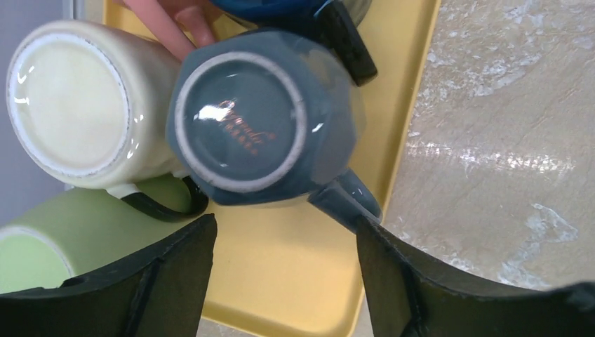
Q1. Hit the light green mug at x=83, y=229 from its right side, as seen in the image: would it move toward the picture's middle?
A1. no

Q2. If you slide a card upward over the picture from the bottom, which of the light green mug at x=83, y=229 or the dark blue mug at x=316, y=19 disappears later?
A2. the dark blue mug

Q3. Imagine arms parked at each side of the frame. Which arm, right or left, would need to stretch more to reach the light green mug at x=83, y=229?
A3. right

